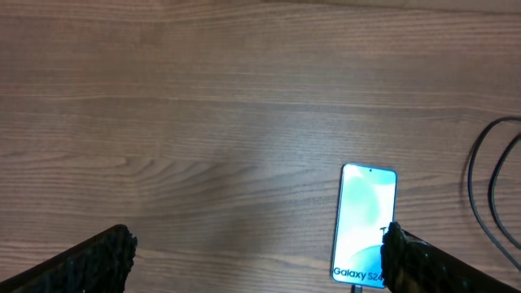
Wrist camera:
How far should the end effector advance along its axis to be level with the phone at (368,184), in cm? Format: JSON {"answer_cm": 23.3}
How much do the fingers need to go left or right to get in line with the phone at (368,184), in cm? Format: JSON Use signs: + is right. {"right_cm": 14.8}
